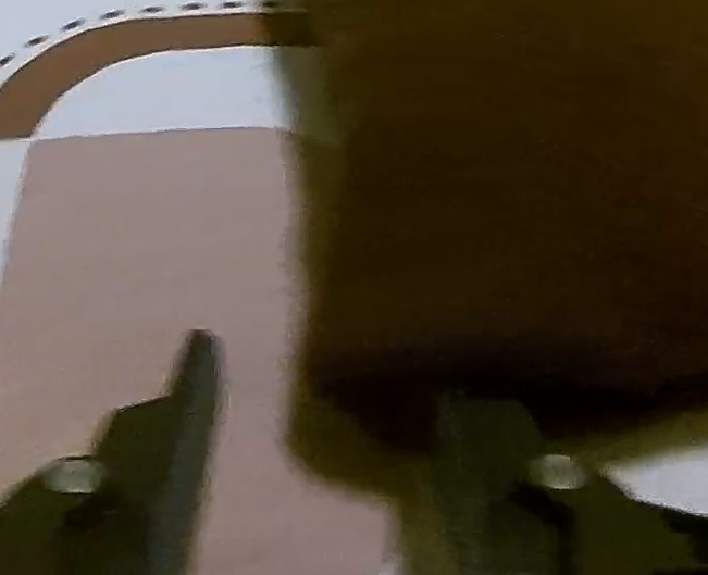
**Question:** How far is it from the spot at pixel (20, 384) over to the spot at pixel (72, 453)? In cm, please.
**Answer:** I get 2.0 centimetres.

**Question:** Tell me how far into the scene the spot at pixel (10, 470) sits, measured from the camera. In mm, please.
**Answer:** Depth: 113 millimetres.

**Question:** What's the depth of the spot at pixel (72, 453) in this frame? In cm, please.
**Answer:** 11.7 centimetres.

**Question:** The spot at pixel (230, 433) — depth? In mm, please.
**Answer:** 124 millimetres or so.

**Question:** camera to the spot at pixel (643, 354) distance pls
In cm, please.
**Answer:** Around 11.2 centimetres.

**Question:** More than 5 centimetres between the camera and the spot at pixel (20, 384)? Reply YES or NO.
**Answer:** YES.

